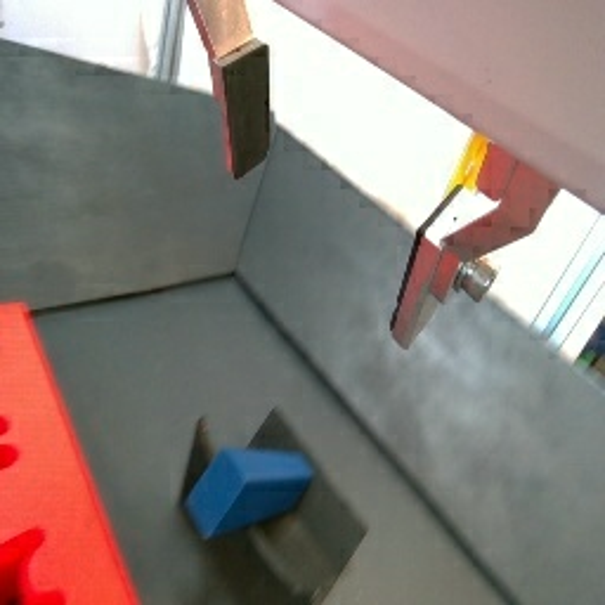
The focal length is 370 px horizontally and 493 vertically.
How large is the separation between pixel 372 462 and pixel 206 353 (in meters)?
0.214

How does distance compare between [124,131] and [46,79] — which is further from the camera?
[124,131]

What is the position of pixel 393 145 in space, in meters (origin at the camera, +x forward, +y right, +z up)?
(0.604, 0.160, 0.196)

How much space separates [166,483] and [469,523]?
0.312 m

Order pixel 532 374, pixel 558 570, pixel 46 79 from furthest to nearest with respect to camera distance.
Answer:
pixel 532 374 → pixel 46 79 → pixel 558 570

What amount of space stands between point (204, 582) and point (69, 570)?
0.334 feet

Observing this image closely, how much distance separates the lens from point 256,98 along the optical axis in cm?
14.7

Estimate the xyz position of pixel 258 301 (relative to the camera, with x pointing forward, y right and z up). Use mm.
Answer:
(542, -54, 4)

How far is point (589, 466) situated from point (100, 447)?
484 mm

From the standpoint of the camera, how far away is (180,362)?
41.0cm

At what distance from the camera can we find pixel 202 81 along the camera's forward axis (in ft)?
2.845

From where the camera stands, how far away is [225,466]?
202 mm

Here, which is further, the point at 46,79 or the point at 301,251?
the point at 301,251

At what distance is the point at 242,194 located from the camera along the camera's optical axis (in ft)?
1.917

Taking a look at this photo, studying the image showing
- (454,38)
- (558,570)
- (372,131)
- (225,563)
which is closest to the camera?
(454,38)

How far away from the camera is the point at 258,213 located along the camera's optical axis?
592 mm

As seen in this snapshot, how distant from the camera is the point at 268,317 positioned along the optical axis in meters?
0.534

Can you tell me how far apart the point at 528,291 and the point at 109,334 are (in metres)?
0.548

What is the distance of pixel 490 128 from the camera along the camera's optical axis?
0.064m

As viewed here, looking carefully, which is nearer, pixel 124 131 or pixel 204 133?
pixel 124 131

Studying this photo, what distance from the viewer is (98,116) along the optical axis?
0.426m

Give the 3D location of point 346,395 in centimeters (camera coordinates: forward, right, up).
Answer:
(46.5, 6.4, -8.6)

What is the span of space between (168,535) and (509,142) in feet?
0.999
